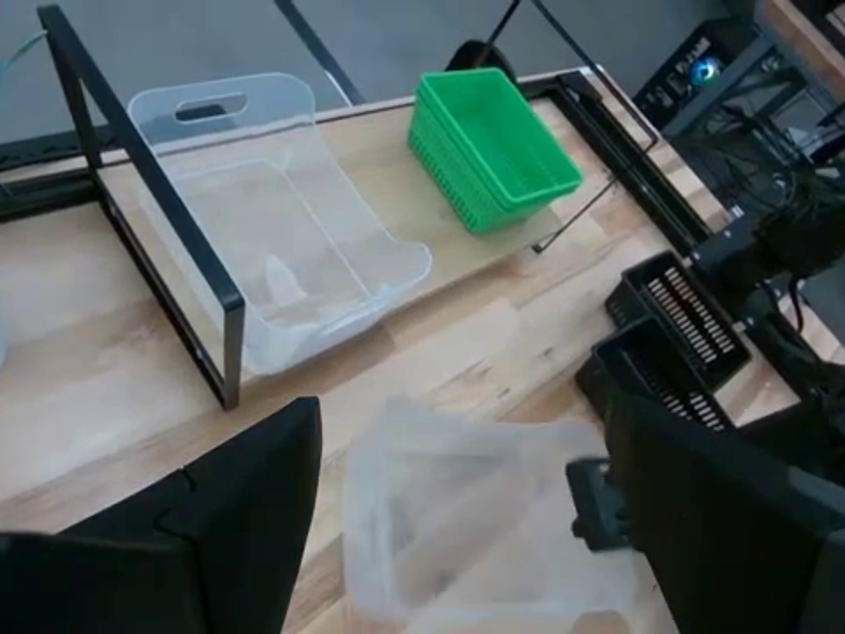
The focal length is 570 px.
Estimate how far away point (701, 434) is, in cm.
8.5
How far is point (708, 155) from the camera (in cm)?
251.9
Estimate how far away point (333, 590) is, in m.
0.39
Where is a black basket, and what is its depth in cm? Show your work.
Position in the image: (659, 291)
Edges: (628, 270), (725, 381)
Size in pixels = sqrt((725 - 628)^2 + (381 - 270)^2) = 147 px
Physical size: about 16.4 cm
Distance = focal length * physical size / size in pixels = 570 * 16.4 / 147 = 63.6 cm
